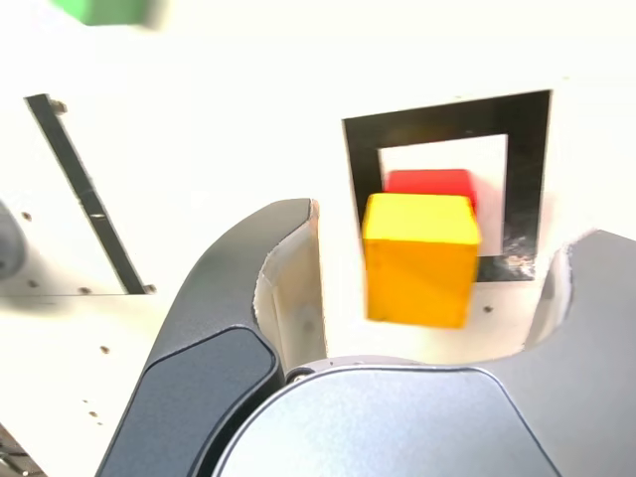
Prompt: Checking: how far is the black strip located at column 83, row 194 from my camera right now? Measure in centimeters. Answer in a sentence.
Response: The black strip located at column 83, row 194 lies at roughly 26.2 centimeters from the camera.

Prompt: Compute the norm of the vector from the red cube located at column 429, row 183 to the point at column 122, row 58. Measure in centimeters. Answer in a sentence.
Response: The distance separating the red cube located at column 429, row 183 and the point at column 122, row 58 is roughly 17.9 centimeters.

Prompt: How much distance separates the camera from the point at column 437, row 351? Measure in centimeters. Answer in a sentence.
Response: The range from the camera to the point at column 437, row 351 is 26.8 centimeters.

Prompt: Work out whether the point at column 107, row 165 or the point at column 251, row 79 is the more distant one. Answer in a sentence.
Response: Of the point at column 107, row 165 and the point at column 251, row 79, the one farther from the camera is the point at column 107, row 165.

Prompt: The point at column 452, row 187 from the black strip located at column 83, row 194, distance? Measure in centimeters. Answer in a sentence.
Response: Going straight from the point at column 452, row 187 to the black strip located at column 83, row 194 covers 23.7 centimeters.

Prompt: Checking: how far is the point at column 452, row 187 from my camera right now? Measure in centimeters. Answer in a sentence.
Response: The distance between the lens and the point at column 452, row 187 is 20.1 centimeters.

Prompt: Is the point at column 584, row 79 nearer the camera than the point at column 122, row 58, or is it the reverse? Answer in a sentence.
Response: Checking the point at column 584, row 79 against the point at column 122, row 58, the one with less depth is the point at column 584, row 79.

